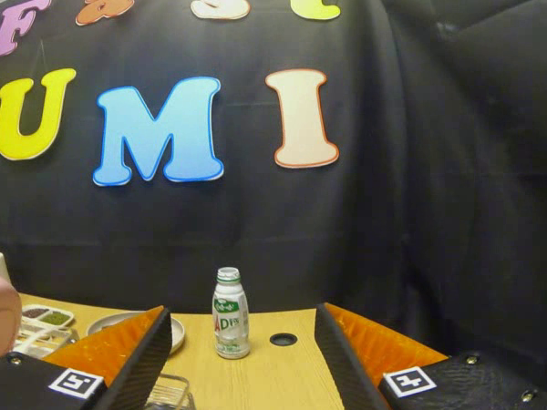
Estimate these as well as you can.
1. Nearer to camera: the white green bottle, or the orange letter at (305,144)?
The white green bottle.
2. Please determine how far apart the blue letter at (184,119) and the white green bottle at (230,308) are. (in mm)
508 mm.
